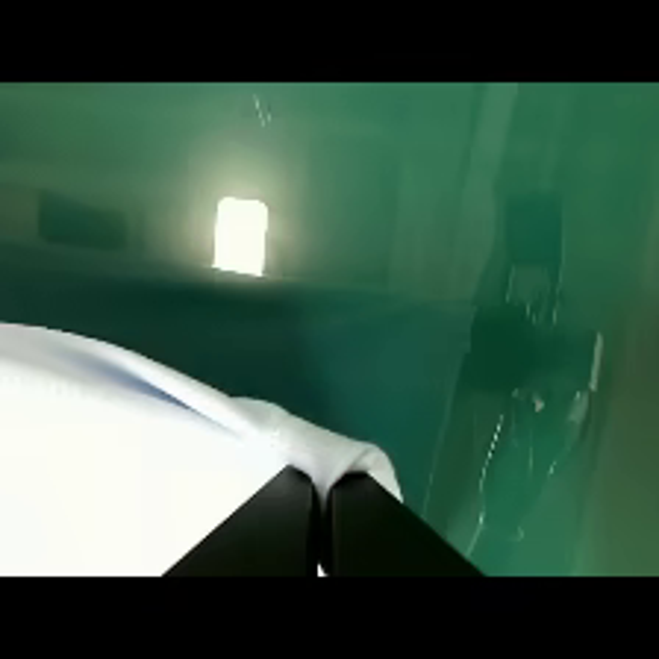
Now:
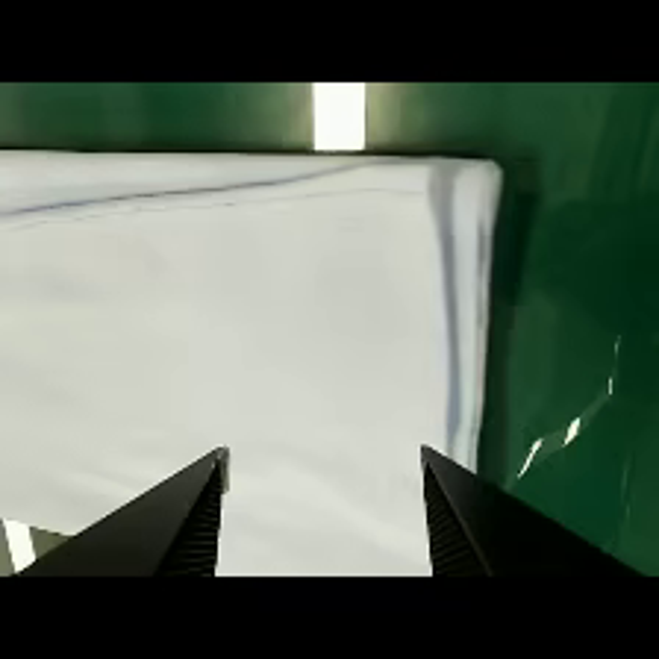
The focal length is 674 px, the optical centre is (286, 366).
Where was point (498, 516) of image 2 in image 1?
on the gripper
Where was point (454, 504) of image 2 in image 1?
on the gripper
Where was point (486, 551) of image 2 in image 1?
on the gripper
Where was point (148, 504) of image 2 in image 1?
on the gripper
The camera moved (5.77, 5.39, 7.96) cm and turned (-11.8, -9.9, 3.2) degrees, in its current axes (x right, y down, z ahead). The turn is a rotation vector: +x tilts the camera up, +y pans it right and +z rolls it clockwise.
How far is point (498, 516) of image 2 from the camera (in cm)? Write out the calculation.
Same point in image 1: it moves with the camera, so can't triangulate
Depth by eye: about 12.5 cm
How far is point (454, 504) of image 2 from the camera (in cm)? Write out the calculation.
Same point in image 1: it moves with the camera, so can't triangulate
Depth by eye: about 13.5 cm
